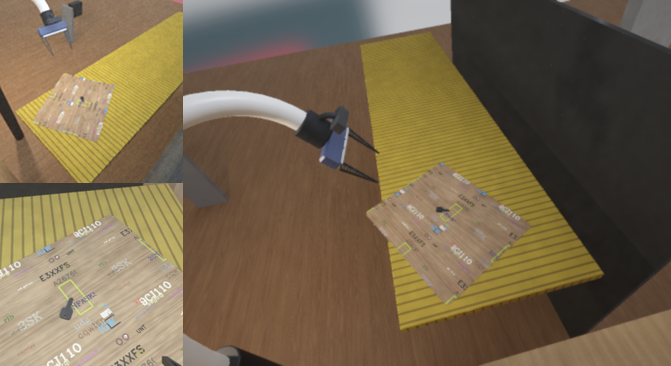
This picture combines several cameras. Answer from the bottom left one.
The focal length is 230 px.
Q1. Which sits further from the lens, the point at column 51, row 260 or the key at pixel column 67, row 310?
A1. The point at column 51, row 260

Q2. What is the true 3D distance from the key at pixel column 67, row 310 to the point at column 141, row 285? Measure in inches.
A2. Approximately 6.0 in

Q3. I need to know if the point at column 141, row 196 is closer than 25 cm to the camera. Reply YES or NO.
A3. NO

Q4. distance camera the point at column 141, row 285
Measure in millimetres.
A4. Approximately 457 mm

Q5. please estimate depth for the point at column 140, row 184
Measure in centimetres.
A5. Approximately 84.6 cm

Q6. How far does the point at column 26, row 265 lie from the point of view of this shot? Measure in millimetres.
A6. Approximately 469 mm

